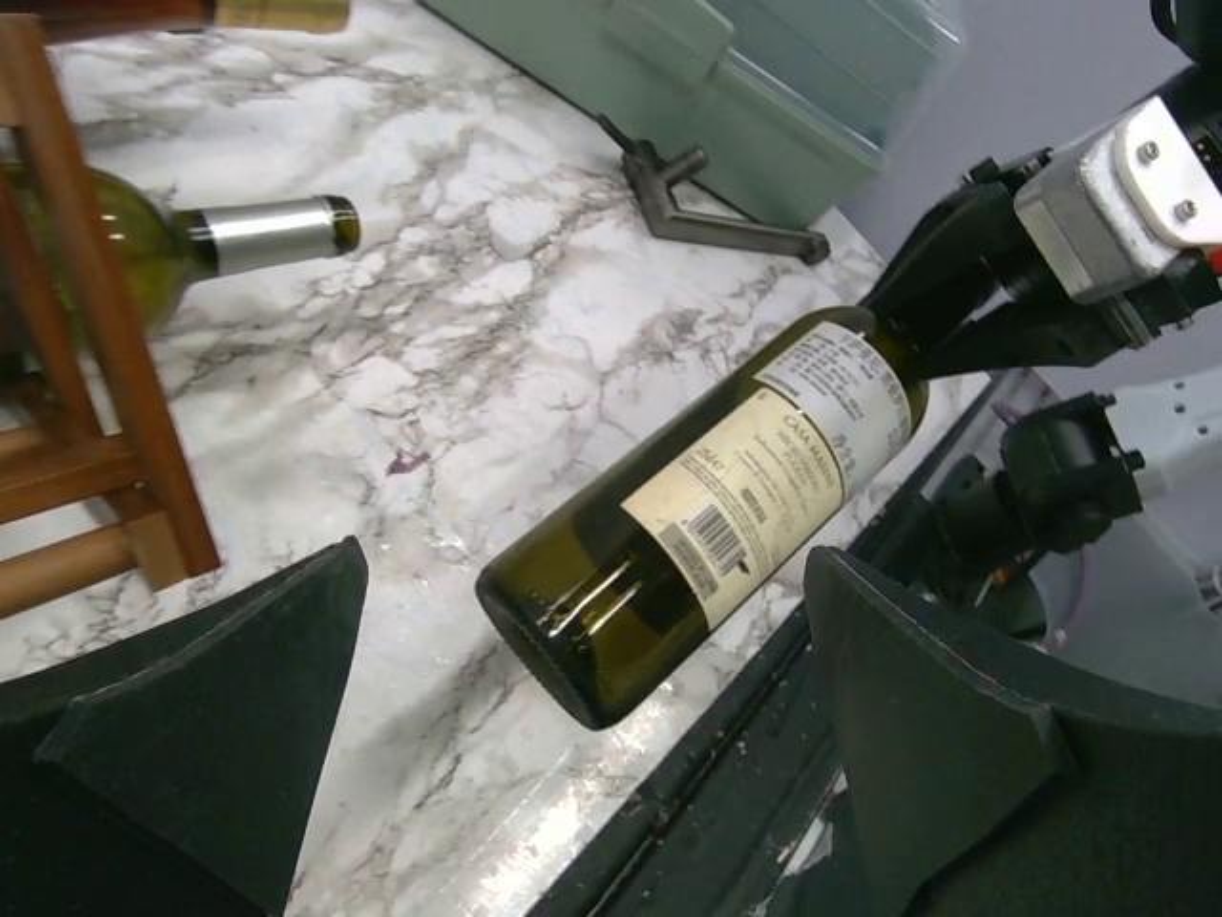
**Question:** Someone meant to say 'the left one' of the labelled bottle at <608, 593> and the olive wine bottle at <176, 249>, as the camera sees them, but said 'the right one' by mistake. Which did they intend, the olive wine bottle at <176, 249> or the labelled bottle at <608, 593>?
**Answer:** the olive wine bottle

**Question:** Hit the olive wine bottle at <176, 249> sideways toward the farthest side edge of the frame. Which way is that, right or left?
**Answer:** right

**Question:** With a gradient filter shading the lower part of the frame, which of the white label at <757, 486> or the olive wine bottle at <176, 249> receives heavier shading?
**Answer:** the white label

